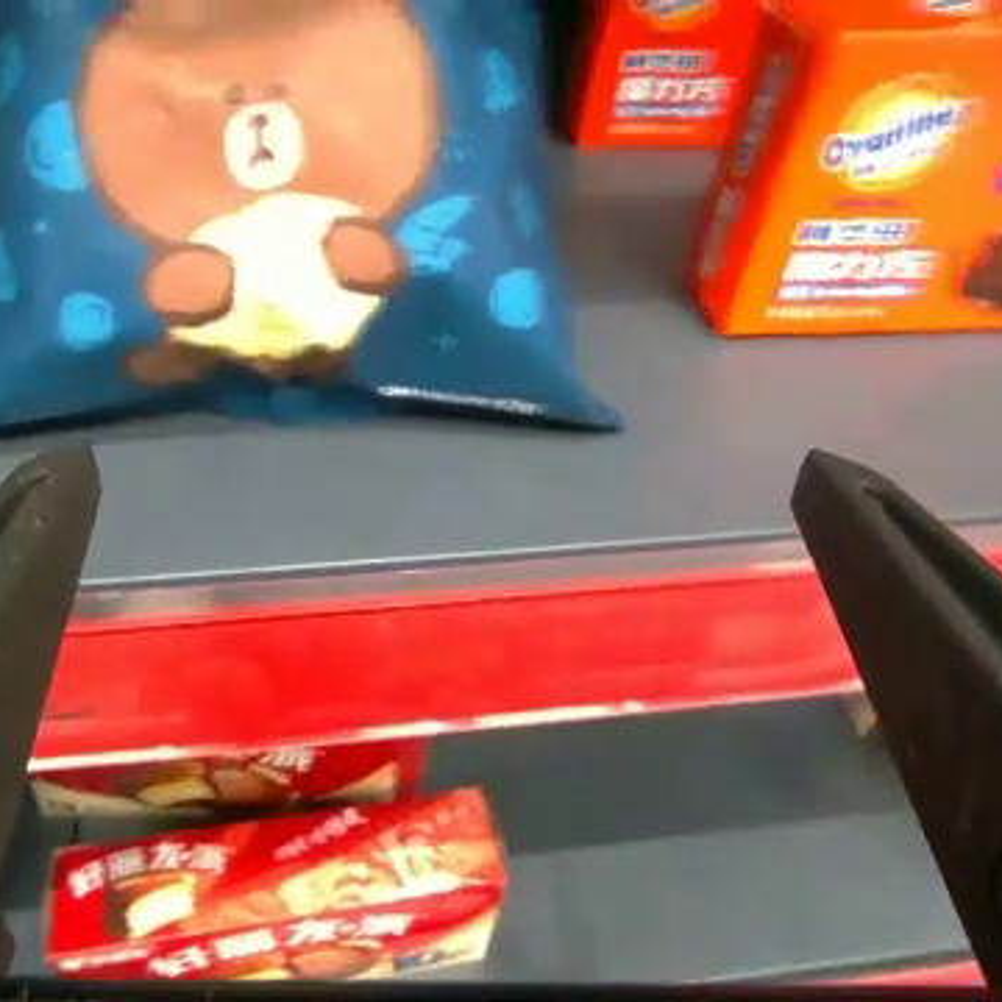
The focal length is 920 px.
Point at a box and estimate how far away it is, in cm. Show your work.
Pixel: (352, 892)
Edges: (46, 932), (504, 872)
Size in the image = sqrt((504 - 46)^2 + (932 - 872)^2) = 462 px
True size ≈ 25.0 cm
Distance from the camera = focal length * true size / size in the image = 920 * 25.0 / 462 = 49.8 cm
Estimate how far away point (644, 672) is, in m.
0.249
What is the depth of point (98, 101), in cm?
21.6
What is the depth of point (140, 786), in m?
0.597
